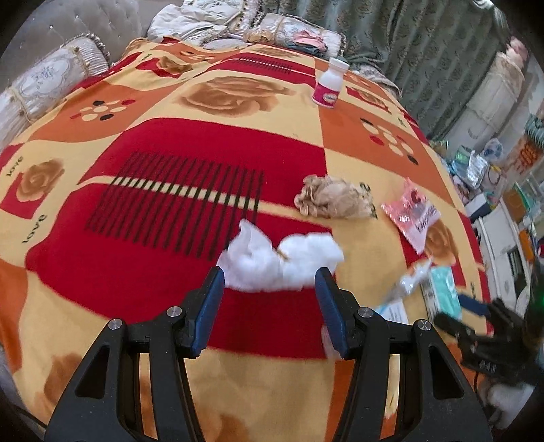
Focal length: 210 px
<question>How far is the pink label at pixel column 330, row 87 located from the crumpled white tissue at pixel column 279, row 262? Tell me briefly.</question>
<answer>Approximately 364 mm.</answer>
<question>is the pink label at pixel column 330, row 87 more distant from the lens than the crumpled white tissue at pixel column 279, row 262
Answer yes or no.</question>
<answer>Yes.</answer>
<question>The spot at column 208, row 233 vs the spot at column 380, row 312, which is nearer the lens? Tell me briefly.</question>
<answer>It looks like the spot at column 380, row 312 is nearer.</answer>
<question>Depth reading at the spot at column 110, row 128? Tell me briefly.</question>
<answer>I'd say 270 mm.</answer>
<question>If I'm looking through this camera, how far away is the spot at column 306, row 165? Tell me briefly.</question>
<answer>About 243 mm.</answer>
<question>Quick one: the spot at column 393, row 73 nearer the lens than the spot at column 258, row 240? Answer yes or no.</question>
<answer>No.</answer>
